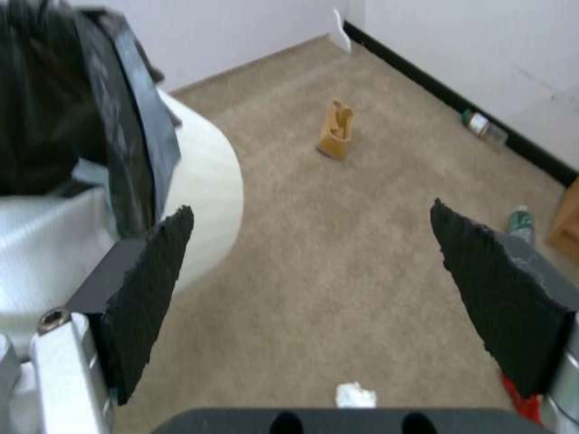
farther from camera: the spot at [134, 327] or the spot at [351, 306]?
The spot at [351, 306]
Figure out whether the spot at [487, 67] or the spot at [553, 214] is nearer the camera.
The spot at [553, 214]
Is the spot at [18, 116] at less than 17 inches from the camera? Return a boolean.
True
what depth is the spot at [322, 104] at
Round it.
Approximately 44 inches
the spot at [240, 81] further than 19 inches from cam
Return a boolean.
True
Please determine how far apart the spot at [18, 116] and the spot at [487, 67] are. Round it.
Approximately 54 inches
